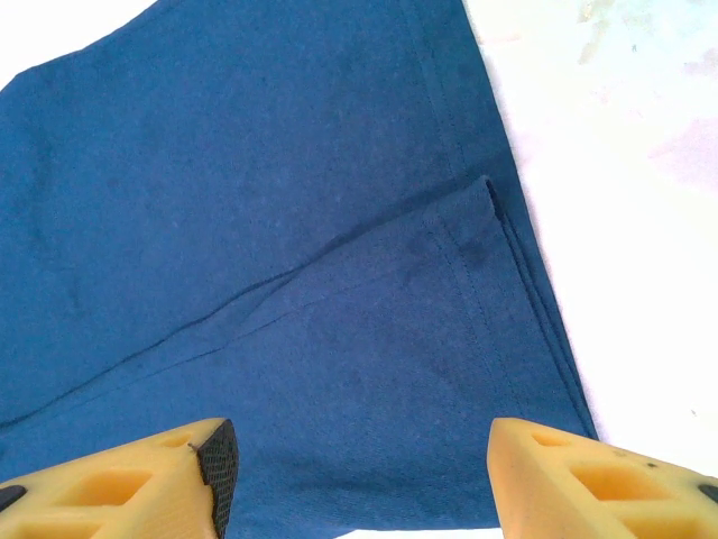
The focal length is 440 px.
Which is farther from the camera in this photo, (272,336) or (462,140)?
(272,336)

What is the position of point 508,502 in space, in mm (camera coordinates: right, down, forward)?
(28, 43, 82)

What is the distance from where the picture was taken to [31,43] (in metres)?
0.299

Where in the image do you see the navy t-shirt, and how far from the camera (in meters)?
(472, 241), 0.183 meters

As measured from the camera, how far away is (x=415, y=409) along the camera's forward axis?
0.197 metres

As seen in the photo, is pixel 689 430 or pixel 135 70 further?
pixel 135 70

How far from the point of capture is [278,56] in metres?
0.221

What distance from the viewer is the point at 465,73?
0.187 metres

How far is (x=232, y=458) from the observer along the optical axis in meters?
0.092

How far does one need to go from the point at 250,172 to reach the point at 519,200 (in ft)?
0.437

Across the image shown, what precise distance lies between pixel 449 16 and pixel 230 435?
18.7 cm

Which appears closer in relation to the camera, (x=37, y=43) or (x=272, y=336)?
(x=272, y=336)

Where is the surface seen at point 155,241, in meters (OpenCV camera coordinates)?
(-0.117, -0.019, 0.251)

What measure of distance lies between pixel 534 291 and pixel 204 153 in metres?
0.182

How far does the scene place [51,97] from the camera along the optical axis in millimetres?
280

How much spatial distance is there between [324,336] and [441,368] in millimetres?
57

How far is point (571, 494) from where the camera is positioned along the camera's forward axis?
0.201ft

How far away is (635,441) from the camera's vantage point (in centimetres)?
16.6
